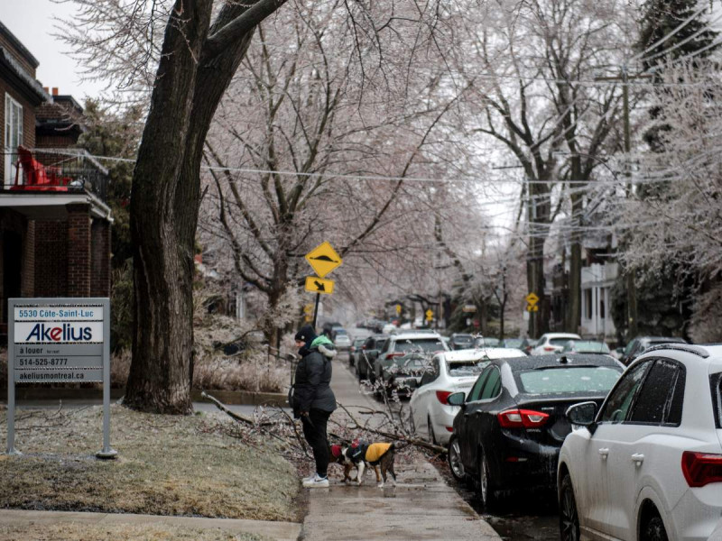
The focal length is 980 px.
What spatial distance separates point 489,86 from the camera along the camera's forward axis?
27.1 metres

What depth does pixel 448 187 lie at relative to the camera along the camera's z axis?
28.3m

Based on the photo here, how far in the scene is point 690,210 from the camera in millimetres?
32688

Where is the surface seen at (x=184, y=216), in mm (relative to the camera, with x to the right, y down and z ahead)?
(-2632, -801, 14633)

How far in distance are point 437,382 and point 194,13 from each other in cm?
647

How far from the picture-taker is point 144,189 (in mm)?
13953

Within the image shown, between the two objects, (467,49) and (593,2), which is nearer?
(593,2)

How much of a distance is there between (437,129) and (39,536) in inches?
822

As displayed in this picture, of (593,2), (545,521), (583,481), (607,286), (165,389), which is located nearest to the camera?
(583,481)

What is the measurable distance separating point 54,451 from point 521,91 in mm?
38473

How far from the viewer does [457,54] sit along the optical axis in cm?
1706

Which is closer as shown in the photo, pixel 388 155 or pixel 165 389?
pixel 165 389

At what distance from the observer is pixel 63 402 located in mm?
20141

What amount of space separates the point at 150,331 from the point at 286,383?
33.9 ft

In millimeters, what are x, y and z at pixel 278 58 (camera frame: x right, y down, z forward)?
(-2129, -5480, 25297)

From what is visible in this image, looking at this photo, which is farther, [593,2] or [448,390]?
[593,2]

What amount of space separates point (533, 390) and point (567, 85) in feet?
123

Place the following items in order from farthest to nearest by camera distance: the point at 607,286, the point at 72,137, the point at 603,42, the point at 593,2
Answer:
1. the point at 607,286
2. the point at 603,42
3. the point at 72,137
4. the point at 593,2

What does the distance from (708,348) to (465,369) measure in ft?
32.5

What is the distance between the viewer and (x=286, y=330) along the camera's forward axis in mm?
35875

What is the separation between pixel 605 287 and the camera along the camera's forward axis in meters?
65.8

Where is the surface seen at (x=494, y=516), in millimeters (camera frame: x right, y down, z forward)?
(1383, 2556, 10195)

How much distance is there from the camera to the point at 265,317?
25.6 metres
